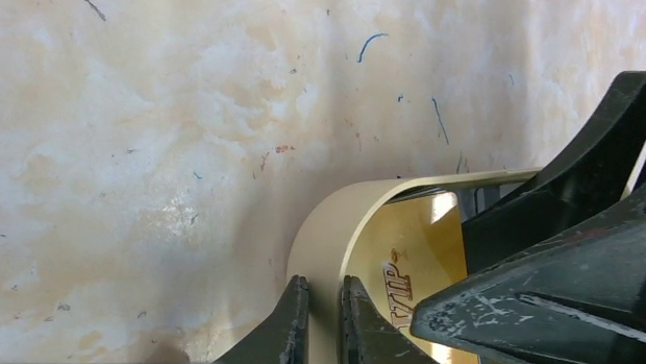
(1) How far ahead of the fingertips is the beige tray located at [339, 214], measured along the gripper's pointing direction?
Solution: That'd be 2.2 centimeters.
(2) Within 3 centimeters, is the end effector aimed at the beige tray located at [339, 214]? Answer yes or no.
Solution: Yes
